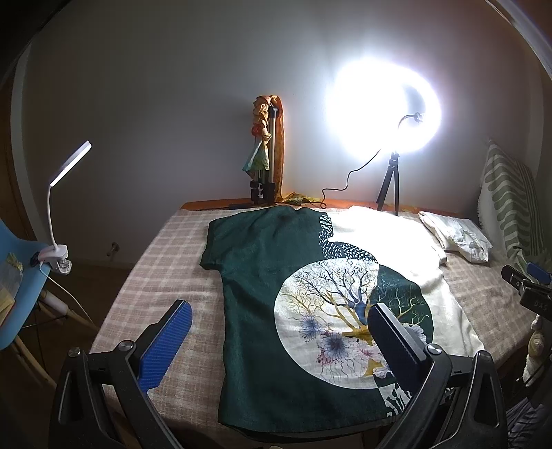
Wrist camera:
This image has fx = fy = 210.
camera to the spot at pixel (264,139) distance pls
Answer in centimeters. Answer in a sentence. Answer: The z-distance from the camera to the spot at pixel (264,139) is 53.1 cm.
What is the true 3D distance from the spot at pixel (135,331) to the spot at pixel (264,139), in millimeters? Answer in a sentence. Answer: From the spot at pixel (135,331) to the spot at pixel (264,139) it is 535 mm.
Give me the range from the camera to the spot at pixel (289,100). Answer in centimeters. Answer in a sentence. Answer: The spot at pixel (289,100) is at a depth of 53.3 cm.
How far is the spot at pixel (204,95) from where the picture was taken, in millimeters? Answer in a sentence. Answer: The spot at pixel (204,95) lies at roughly 530 mm from the camera.
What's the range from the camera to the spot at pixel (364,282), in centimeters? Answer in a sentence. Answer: Relative to the camera, the spot at pixel (364,282) sits at a depth of 36.0 cm.
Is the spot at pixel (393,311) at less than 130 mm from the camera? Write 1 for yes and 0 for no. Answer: 0
